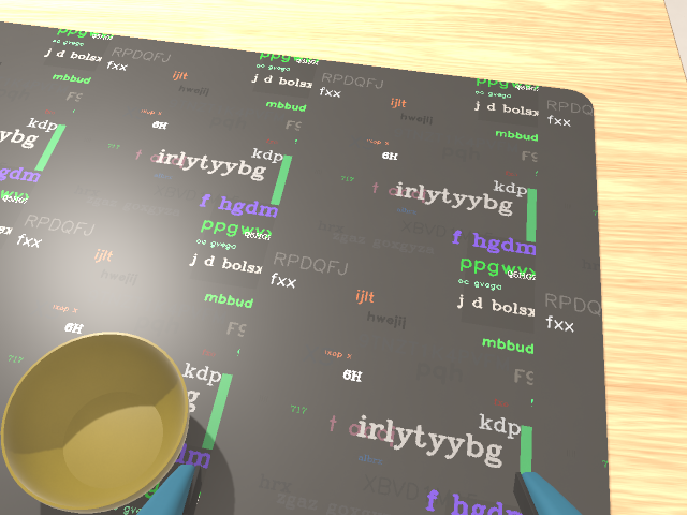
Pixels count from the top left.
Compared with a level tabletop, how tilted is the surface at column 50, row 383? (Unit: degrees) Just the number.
66
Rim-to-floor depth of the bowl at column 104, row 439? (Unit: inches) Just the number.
1.3
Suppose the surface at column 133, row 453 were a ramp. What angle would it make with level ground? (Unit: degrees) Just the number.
0
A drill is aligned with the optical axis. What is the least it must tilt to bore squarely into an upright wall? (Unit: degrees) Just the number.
57
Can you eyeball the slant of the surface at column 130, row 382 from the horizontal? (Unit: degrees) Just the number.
44
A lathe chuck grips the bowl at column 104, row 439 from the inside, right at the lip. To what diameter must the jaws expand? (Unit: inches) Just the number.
3.3
